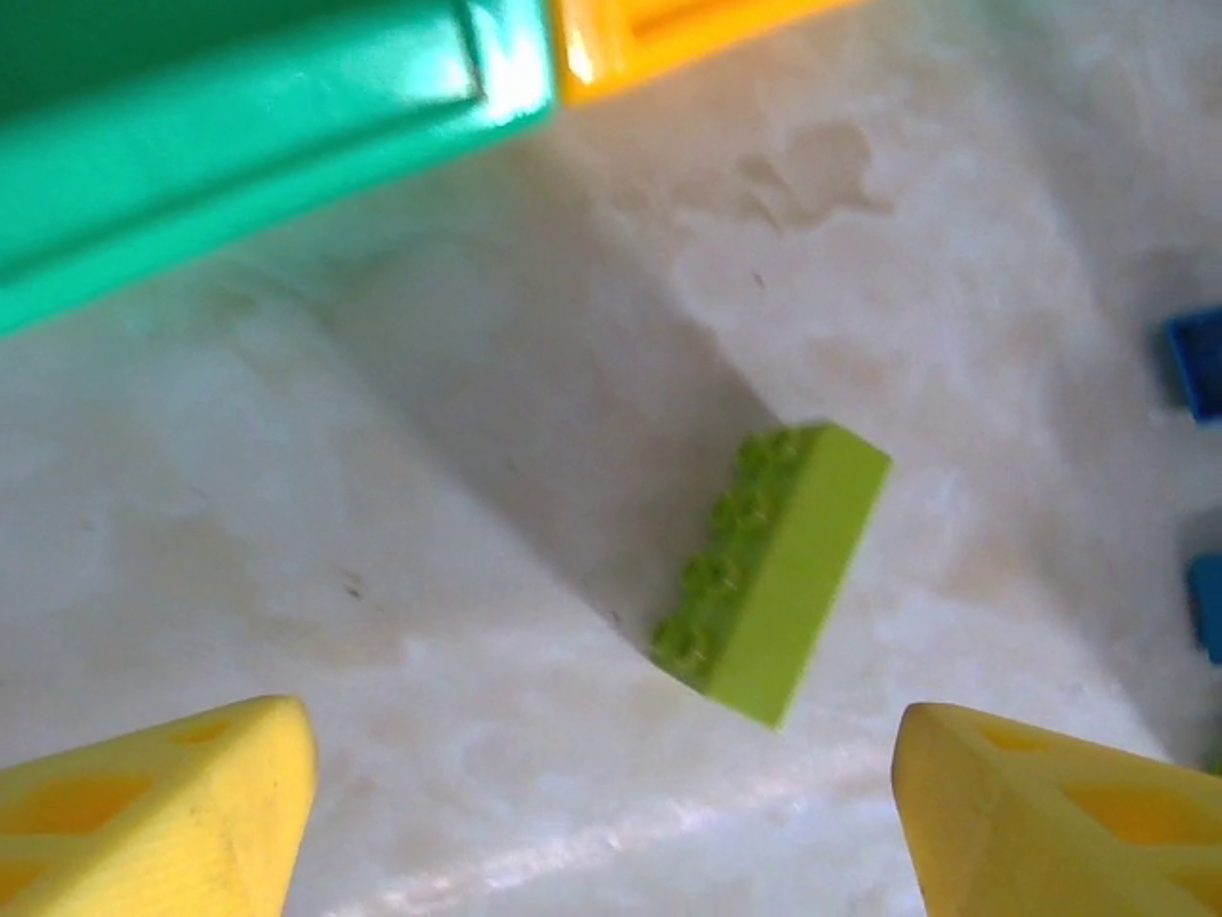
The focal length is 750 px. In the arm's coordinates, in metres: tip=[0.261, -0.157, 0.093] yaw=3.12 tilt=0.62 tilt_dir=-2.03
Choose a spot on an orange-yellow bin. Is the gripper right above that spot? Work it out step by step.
Orange-yellow bin: at (617, 42)
Going straight down, the gripper lands at: (502, 649)
Error right in the image ≈ 0.013 m
Error up in the image ≈ 0.121 m
Image right, in the arm's axes = (cos(yaw), sin(yaw)) = (cos(3.12), sin(3.12)) = (-1.000, 0.022)
Image up, in the arm's axes = (-sin(yaw), cos(yaw)) = (-0.022, -1.000)
Move = error right × image right + error up × image up = 0.013 × (-1.000, 0.022) + 0.121 × (-0.022, -1.000) = (-0.016, -0.121) m
New position = tip + move = (0.261, -0.157) + (-0.016, -0.121) = (0.245, -0.278) m
Length of the move = √((-0.016)² + (-0.121)²) = 0.122 m
Lined up (within 0.02 m)? 0.122 ≥ 0.02, so no
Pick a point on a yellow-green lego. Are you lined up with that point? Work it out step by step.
Yellow-green lego: at (760, 587)
Going straight down, the gripper lands at: (502, 649)
Error right in the image ≈ 0.048 m
Error up in the image ≈ 0.015 m
Image right, in the arm's axes = (cos(yaw), sin(yaw)) = (cos(3.12), sin(3.12)) = (-1.000, 0.022)
Image up, in the arm's axes = (-sin(yaw), cos(yaw)) = (-0.022, -1.000)
Move = error right × image right + error up × image up = 0.048 × (-1.000, 0.022) + 0.015 × (-0.022, -1.000) = (-0.048, -0.014) m
New position = tip + move = (0.261, -0.157) + (-0.048, -0.014) = (0.213, -0.171) m
Length of the move = √((-0.048)² + (-0.014)²) = 0.050 m
Lined up (within 0.02 m)? 0.050 ≥ 0.02, so no
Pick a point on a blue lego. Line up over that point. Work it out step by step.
Blue lego: at (1194, 335)
Going straight down, the gripper lands at: (502, 649)
Error right in the image ≈ 0.193 m
Error up in the image ≈ 0.084 m
Image right, in the arm's axes = (cos(yaw), sin(yaw)) = (cos(3.12), sin(3.12)) = (-1.000, 0.022)
Image up, in the arm's axes = (-sin(yaw), cos(yaw)) = (-0.022, -1.000)
Move = error right × image right + error up × image up = 0.193 × (-1.000, 0.022) + 0.084 × (-0.022, -1.000) = (-0.195, -0.080) m
New position = tip + move = (0.261, -0.157) + (-0.195, -0.080) = (0.066, -0.237) m
Length of the move = √((-0.195)² + (-0.080)²) = 0.211 m
Lined up already (within 0.02 m)? 0.211 ≥ 0.02, so no
